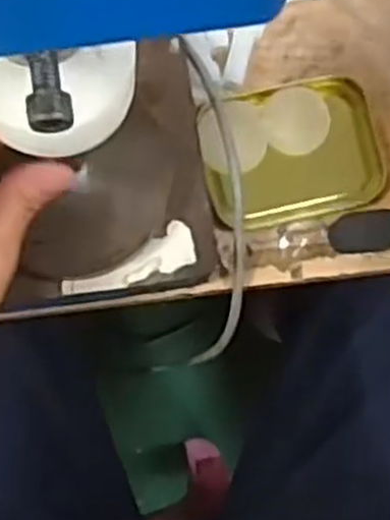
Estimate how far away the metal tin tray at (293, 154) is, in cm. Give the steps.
Endpoints: (205, 176), (384, 143)
Physical size ≈ 9.6 cm
Apparent size = √((384 − 205)² + (176 − 143)²) = 182 px
Focal length ≈ 800 px
Distance from the camera = focal length × physical size / apparent size = 800 × 9.6 / 182 = 42.2 cm
